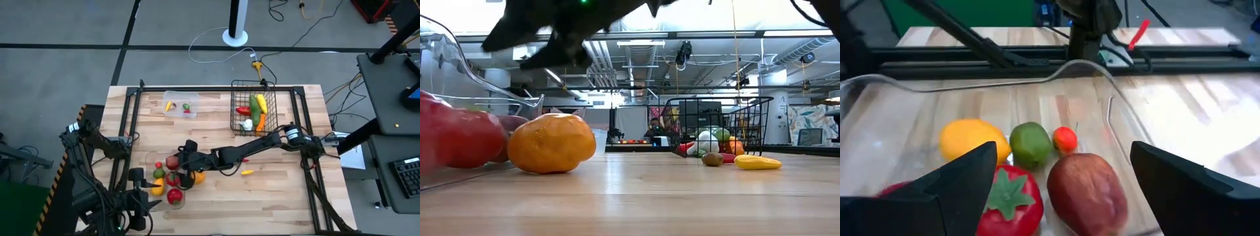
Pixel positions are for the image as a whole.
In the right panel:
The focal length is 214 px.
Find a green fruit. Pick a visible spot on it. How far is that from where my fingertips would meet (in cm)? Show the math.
Where the fingertips would meet: pixel (1069, 152), depth ≈ 10.9 cm
Green fruit: pixel (1030, 144), depth ≈ 22.6 cm
Forward = object depth − fingertip depth = 22.6 − 10.9 = 11.7 cm
Right of the fingertips ≈ -2.9 cm
Down from the fingertips ≈ 1.1 cm
Total distance = √(forward² + right² + down²) = √(11.7² + (-2.9)² + 1.1²) = 12.1 cm
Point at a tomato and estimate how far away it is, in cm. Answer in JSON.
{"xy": [1012, 199], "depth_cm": 16.2}
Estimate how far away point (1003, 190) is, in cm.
16.5
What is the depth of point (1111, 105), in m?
0.334
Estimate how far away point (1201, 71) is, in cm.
39.8
